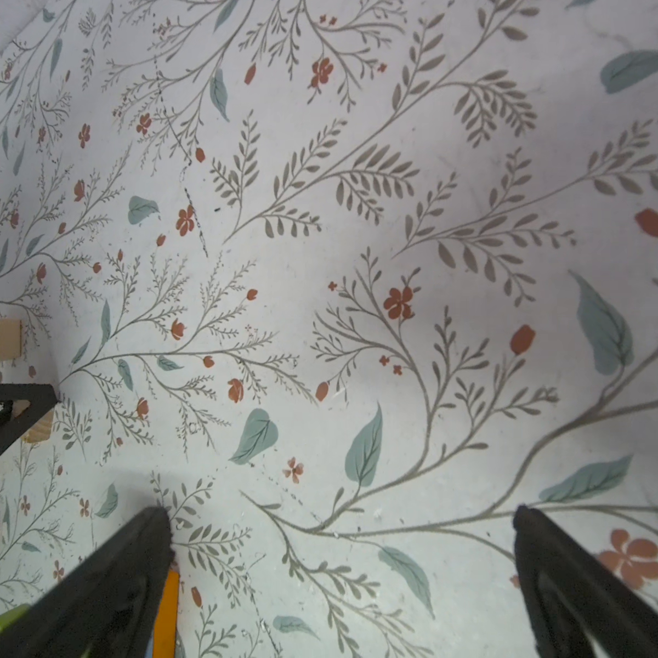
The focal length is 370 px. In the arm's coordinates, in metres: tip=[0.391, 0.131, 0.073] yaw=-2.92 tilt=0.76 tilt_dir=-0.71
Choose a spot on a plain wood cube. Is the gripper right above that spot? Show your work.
Plain wood cube: at (1, 330)
Going straight down, the gripper lands at: (412, 473)
Gap right in the picture ≈ -0.336 m
Gap up in the picture ≈ 0.068 m
Picture right, in the arm's axes = (cos(yaw), sin(yaw)) = (cos(-2.92), sin(-2.92)) = (-0.976, -0.220)
Picture up, in the arm's axes = (-sin(yaw), cos(yaw)) = (0.220, -0.976)
Move = gap right × picture right + gap up × picture up = -0.336 × (-0.976, -0.220) + 0.068 × (0.220, -0.976) = (0.343, 0.008) m
New position = tip + move = (0.391, 0.131) + (0.343, 0.008) = (0.734, 0.139) m
Length of the move = √(0.343² + 0.008²) = 0.343 m
Lined up (within 0.02 m)? 0.343 ≥ 0.02, so no
